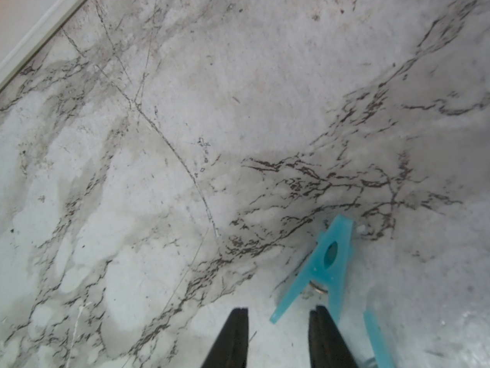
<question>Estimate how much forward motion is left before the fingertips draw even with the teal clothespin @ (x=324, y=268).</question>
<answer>2.7 cm</answer>
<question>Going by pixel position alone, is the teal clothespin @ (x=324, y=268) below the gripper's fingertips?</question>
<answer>No</answer>
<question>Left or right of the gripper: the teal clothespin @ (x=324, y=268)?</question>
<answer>Right</answer>
